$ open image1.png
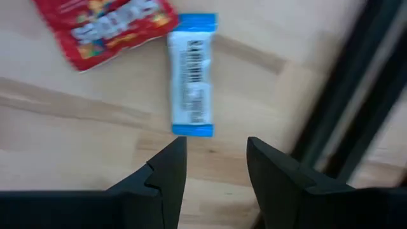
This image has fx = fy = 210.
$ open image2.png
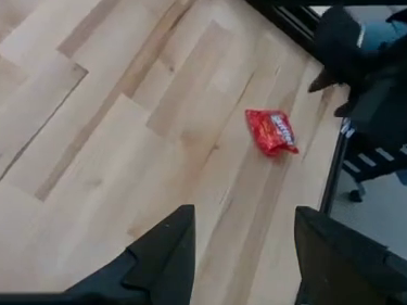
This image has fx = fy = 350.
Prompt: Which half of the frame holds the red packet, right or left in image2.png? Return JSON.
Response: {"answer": "right"}

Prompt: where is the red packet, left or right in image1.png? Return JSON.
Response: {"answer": "left"}

